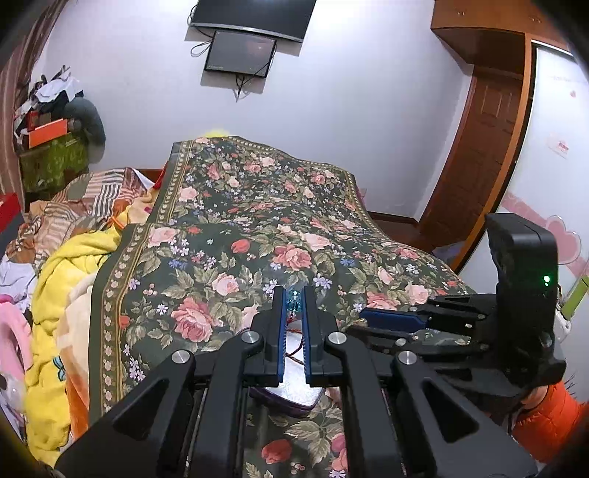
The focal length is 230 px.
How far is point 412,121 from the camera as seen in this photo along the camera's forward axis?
161.6cm

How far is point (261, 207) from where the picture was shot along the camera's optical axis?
0.548 m

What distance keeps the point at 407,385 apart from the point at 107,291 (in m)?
0.313

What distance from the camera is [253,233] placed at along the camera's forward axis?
35.9 cm

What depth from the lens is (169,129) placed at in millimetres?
1211

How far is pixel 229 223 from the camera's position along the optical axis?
0.390 m

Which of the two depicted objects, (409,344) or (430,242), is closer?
(409,344)

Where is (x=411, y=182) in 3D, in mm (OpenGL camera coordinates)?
(1163, 547, -2024)

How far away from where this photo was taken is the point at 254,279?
292 mm

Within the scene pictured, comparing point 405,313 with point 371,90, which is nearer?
point 405,313

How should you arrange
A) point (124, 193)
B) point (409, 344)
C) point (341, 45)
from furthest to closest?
point (341, 45), point (124, 193), point (409, 344)

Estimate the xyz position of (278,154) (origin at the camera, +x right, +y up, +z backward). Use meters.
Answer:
(-0.066, 0.324, -0.845)

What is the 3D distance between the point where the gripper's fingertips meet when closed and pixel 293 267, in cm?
18.6

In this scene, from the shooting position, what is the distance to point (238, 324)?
0.764 ft

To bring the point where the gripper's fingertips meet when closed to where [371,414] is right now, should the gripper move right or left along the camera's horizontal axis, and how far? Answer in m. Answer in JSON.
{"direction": "right", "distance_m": 0.020}

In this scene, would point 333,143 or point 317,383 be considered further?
point 333,143

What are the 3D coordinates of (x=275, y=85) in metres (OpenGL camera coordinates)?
(-0.128, 0.996, -1.241)

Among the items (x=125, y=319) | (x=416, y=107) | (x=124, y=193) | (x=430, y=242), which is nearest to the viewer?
(x=125, y=319)

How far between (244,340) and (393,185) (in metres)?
2.204

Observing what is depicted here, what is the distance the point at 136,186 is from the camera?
76.7 cm

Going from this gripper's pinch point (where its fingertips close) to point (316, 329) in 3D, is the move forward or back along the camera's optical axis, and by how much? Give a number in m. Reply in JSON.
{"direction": "back", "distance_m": 0.046}

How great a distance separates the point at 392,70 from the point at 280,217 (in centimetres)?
171.5

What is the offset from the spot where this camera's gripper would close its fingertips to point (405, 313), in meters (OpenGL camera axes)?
(0.091, -0.028, -0.033)

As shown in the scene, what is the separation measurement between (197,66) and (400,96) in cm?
154.0

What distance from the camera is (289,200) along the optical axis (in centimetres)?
62.6

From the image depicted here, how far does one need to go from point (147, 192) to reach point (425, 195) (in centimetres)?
245.9

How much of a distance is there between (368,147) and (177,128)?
1454 mm
